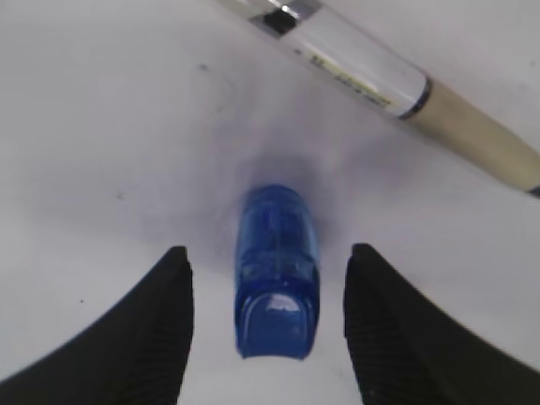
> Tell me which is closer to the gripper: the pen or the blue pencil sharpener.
It's the blue pencil sharpener that's closer.
